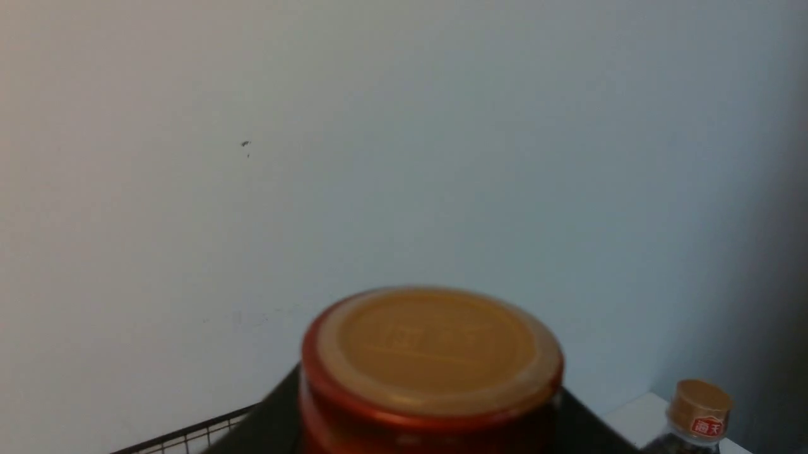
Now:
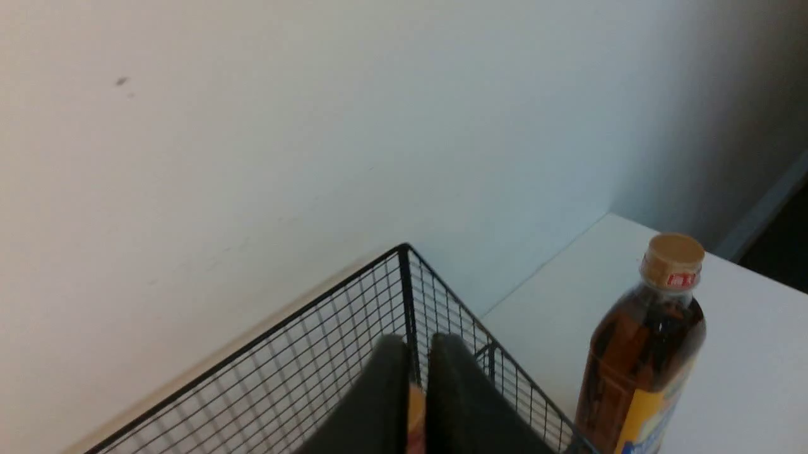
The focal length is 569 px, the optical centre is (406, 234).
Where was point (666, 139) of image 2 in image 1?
[711, 333]
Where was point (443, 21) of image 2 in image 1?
[507, 162]
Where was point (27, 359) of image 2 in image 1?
[83, 357]
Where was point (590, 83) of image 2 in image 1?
[636, 254]
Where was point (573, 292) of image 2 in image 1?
out of view
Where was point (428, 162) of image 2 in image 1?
[473, 283]
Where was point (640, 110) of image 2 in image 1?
[685, 295]
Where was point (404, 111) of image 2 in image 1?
[460, 230]
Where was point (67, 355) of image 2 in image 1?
[116, 365]
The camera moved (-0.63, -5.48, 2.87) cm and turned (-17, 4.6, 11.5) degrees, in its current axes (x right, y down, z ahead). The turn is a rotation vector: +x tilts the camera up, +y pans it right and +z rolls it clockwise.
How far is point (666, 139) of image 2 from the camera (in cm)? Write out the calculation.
Match in image 1: (711, 333)
Lens distortion: small
Corrected for the turn = (711, 333) rotated by (17, -4.6, -11.5) degrees = (653, 107)
Shift in y = 107 − 139 = -32 px
Pixels from centre = 107 − 234 = -127 px
Depth = (focal length × move down − pixels from centre × move ahead) ÷ shift = (569 × (-5.48) − (-127) × 2.87) ÷ (-32) = (-3118.12 − (-364.49)) ÷ (-32) = -2753.63 ÷ (-32) = 86.1 cm
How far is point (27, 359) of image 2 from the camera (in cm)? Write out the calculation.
Match in image 1: (83, 357)
Lens distortion: small
Corrected for the turn = (83, 357) rotated by (17, -4.6, -11.5) degrees = (48, 256)
Shift in y = 256 − 359 = -103 px
Pixels from centre = 256 − 234 = 22 px
Depth = (focal length × move down − pixels from centre × move ahead) ÷ shift = (569 × (-5.48) − 22 × 2.87) ÷ (-103) = (-3118.12 − 63.14) ÷ (-103) = -3181.26 ÷ (-103) = 30.9 cm
